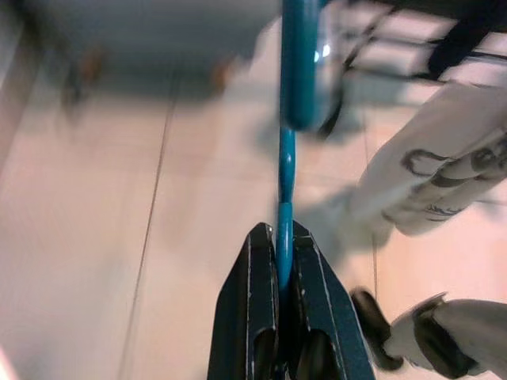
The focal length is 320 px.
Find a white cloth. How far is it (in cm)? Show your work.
Pixel: (446, 157)
Opposite edges: (404, 127), (476, 199)
Apparent span = √((476 − 404)² + (199 − 127)²) = 102 px
Real span ≈ 16.1 cm
Distance = focal length × real span ÷ apparent span = 320 × 16.1 ÷ 102 = 50.5 cm
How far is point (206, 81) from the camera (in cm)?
86.7
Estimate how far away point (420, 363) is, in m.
0.46
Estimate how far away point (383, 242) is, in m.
0.83
